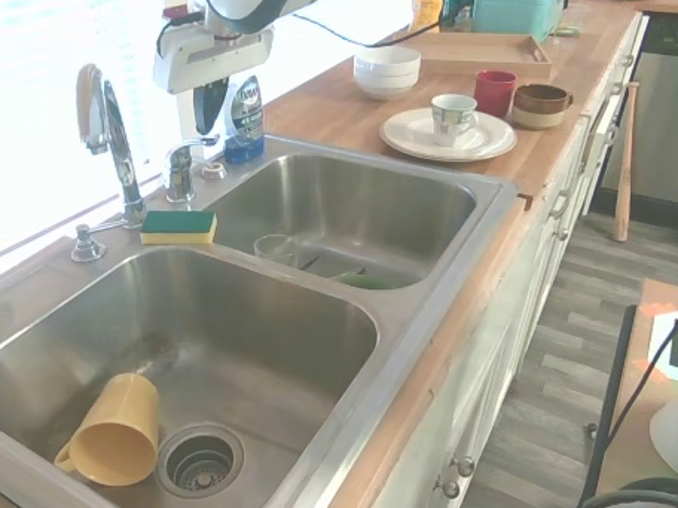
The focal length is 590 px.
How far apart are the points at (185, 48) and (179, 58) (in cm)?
1.5
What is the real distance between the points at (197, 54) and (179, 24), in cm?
4.8
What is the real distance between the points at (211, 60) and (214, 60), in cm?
0.6
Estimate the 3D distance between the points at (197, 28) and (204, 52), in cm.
3.3
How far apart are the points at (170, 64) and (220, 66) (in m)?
0.094
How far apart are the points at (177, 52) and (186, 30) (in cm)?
3.3
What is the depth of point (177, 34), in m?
0.728
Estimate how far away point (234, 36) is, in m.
0.777
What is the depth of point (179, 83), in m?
0.767
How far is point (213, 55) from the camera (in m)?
0.786
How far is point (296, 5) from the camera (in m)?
0.654
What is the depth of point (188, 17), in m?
0.732
